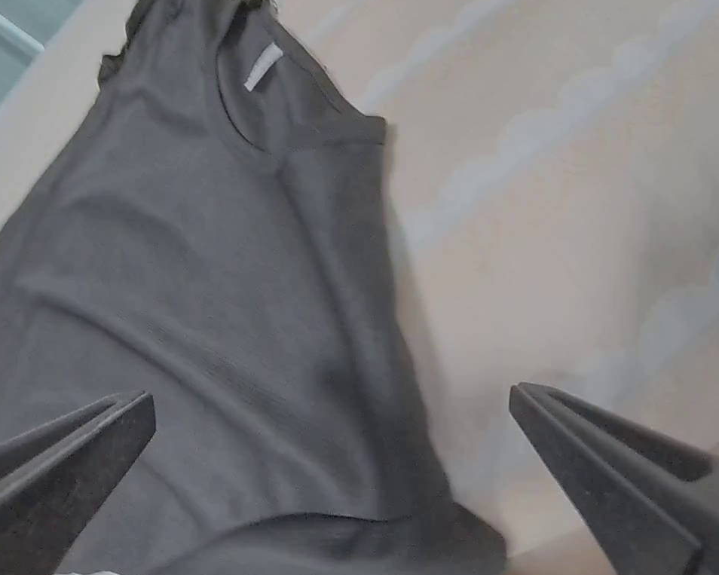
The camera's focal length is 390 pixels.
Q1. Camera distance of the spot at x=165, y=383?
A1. 175 mm

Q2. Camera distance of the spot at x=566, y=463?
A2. 77 mm

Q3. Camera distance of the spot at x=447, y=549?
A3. 113 mm

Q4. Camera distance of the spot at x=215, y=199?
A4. 195 mm

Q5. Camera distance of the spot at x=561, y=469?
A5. 79 mm

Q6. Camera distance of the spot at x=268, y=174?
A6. 180 mm

